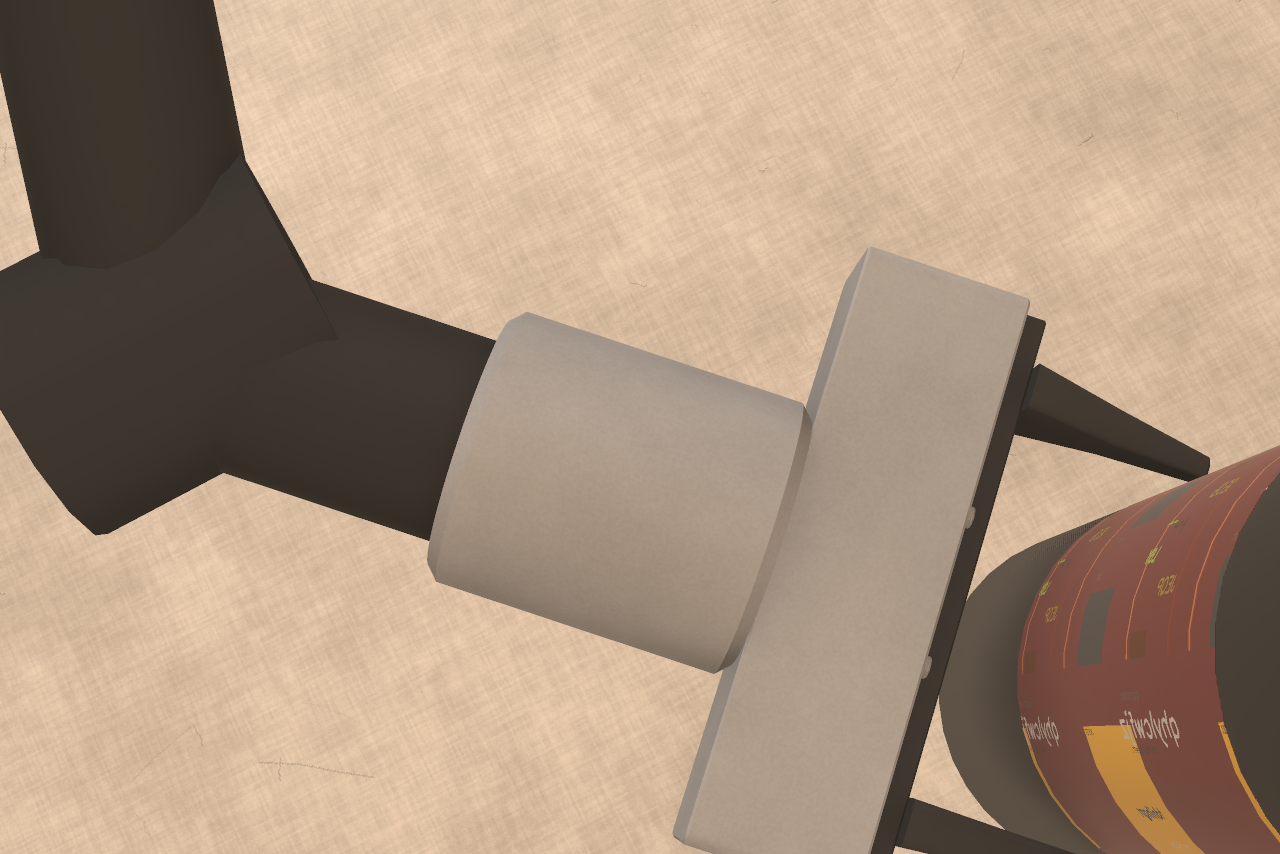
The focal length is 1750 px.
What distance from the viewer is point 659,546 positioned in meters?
0.358

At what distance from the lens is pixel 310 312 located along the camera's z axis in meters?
0.364

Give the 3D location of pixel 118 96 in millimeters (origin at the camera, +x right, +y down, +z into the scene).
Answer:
(-107, -68, 358)

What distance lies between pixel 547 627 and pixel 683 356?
12.2 cm

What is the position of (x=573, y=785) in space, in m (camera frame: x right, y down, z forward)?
(-0.025, 0.137, 0.668)

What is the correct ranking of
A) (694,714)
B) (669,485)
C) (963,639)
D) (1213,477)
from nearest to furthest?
(1213,477)
(669,485)
(963,639)
(694,714)

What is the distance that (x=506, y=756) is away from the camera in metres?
0.670

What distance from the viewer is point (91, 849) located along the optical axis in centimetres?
66.3

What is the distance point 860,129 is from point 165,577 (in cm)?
33.6

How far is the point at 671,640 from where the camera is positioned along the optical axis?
0.370 metres

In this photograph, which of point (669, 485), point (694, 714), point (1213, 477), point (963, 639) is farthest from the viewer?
point (694, 714)

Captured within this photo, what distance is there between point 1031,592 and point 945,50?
15.49 inches

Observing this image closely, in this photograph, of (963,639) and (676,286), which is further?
(676,286)

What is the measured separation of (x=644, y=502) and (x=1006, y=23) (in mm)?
450

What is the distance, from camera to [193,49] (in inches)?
14.49

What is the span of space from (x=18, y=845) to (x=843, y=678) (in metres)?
0.420

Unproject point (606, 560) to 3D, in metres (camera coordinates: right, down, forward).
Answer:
(-0.007, 0.028, 0.360)

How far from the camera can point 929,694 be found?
375mm

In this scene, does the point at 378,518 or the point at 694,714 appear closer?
the point at 378,518

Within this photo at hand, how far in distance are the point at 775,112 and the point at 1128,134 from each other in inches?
5.78

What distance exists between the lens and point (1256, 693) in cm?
25.8

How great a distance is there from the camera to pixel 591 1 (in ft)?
2.428
